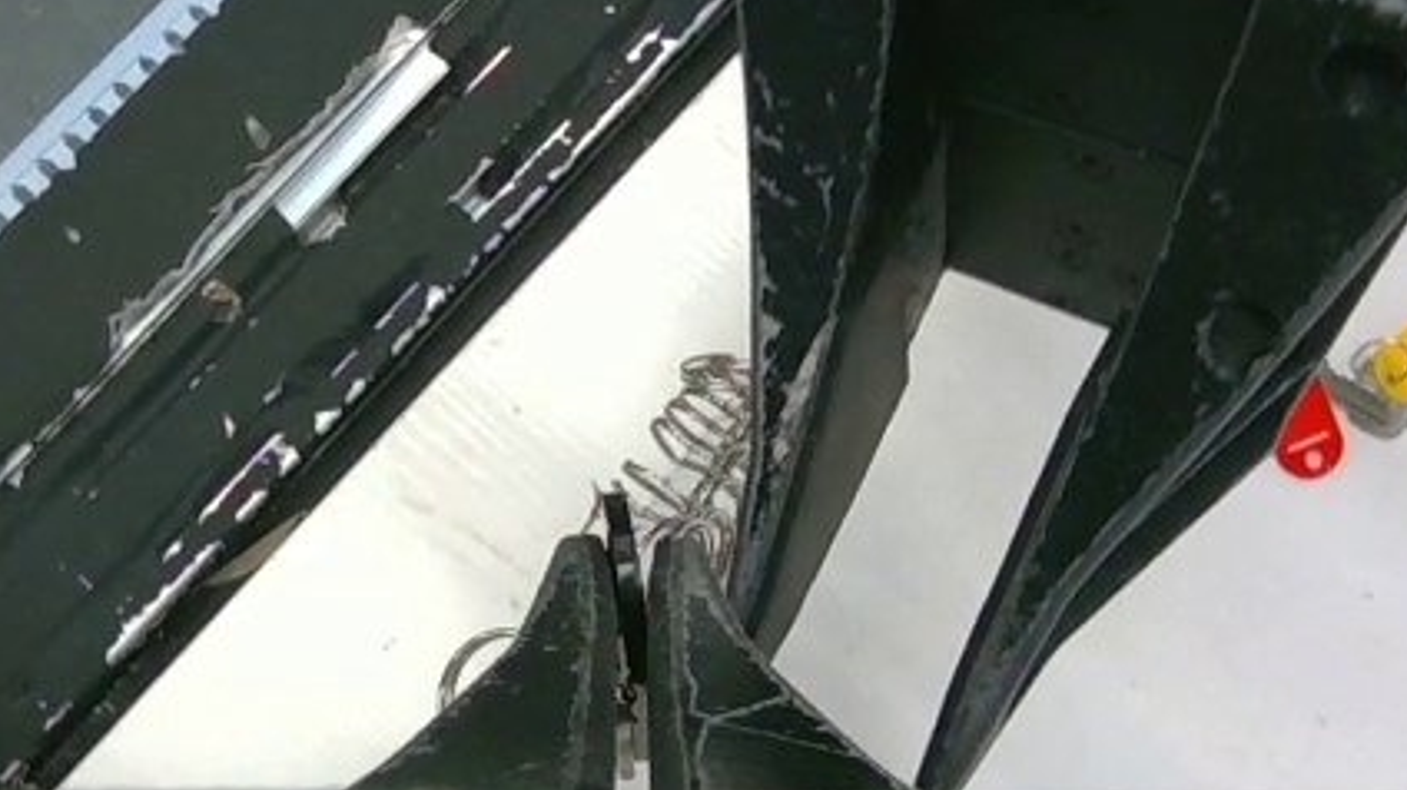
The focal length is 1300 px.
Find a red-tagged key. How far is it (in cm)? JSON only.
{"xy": [1309, 453], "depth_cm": 41.6}
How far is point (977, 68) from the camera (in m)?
0.164
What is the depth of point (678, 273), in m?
0.407
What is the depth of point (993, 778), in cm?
40.2
